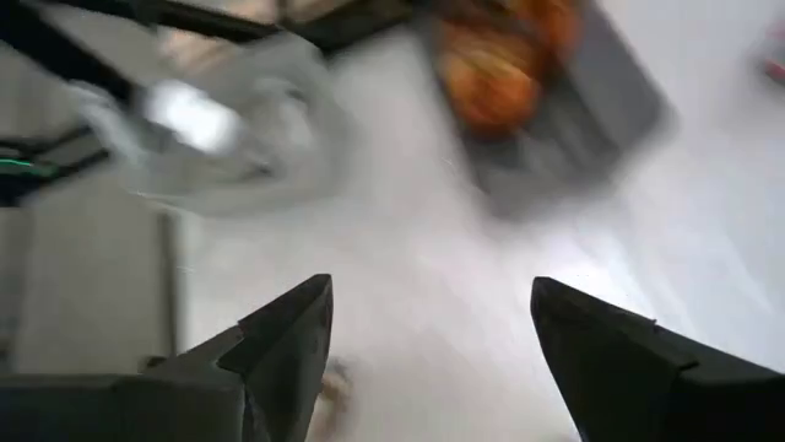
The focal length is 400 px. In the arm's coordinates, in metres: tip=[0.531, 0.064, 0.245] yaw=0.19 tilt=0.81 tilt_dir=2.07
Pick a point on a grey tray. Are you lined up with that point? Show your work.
Grey tray: at (577, 85)
Where the gripper would land if lowered vertically: (498, 356)
Offset right in the picture ≈ 0.092 m
Offset up in the picture ≈ 0.230 m
Picture right, in the arm's axes = (cos(yaw), sin(yaw)) = (cos(0.19), sin(0.19)) = (0.982, 0.189)
Picture up, in the arm's axes = (-sin(yaw), cos(yaw)) = (-0.189, 0.982)
Move = offset right × picture right + offset up × picture up = 0.092 × (0.982, 0.189) + 0.230 × (-0.189, 0.982) = (0.047, 0.243) m
Goal = tip + move = (0.531, 0.064) + (0.047, 0.243) = (0.578, 0.307) m
Distance to move = √(0.047² + 0.243²) = 0.248 m
Lined up (within 0.02 m)? 0.248 ≥ 0.02, so no
